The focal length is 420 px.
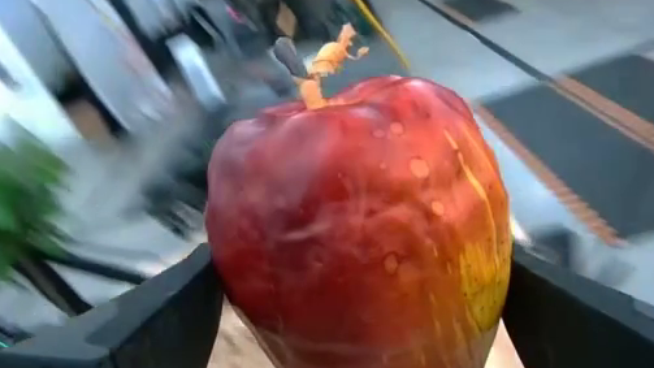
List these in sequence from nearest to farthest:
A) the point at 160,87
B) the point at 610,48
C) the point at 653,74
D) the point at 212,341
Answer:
the point at 212,341, the point at 653,74, the point at 610,48, the point at 160,87

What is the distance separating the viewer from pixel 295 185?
0.256ft

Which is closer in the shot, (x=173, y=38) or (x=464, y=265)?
(x=464, y=265)

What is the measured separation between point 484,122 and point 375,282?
2.708 meters

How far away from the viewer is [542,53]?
310.2cm

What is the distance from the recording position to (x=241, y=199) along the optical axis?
85 millimetres

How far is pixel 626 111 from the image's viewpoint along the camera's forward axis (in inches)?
88.32

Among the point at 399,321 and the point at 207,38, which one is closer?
the point at 399,321

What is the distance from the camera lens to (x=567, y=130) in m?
2.258

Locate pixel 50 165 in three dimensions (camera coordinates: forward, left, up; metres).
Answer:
(0.538, 0.357, 0.023)

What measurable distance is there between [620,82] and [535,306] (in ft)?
9.821

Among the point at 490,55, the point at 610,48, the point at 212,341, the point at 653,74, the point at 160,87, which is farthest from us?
the point at 160,87

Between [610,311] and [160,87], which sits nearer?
[610,311]

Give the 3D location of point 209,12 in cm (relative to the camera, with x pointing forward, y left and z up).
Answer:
(364.3, 101.2, 148.3)

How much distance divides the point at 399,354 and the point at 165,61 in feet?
13.896

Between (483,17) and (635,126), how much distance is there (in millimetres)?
2386

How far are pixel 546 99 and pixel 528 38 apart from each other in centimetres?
107.5

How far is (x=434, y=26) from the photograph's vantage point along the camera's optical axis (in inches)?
169.73

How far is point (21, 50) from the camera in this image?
373.1 centimetres

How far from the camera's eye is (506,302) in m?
0.099

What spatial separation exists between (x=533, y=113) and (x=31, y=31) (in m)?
4.098

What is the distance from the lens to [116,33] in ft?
12.386

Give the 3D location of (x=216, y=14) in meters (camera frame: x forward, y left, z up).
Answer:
(3.644, 0.956, 1.460)
